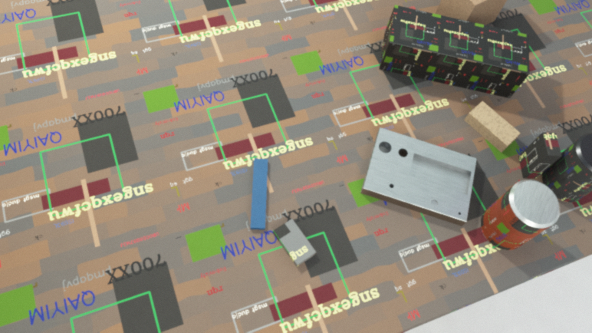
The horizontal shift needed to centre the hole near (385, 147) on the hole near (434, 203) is 119 millimeters.
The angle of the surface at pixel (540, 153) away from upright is 0 deg.
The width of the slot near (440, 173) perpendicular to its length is 44 millimeters.
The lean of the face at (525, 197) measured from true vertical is 90 deg.
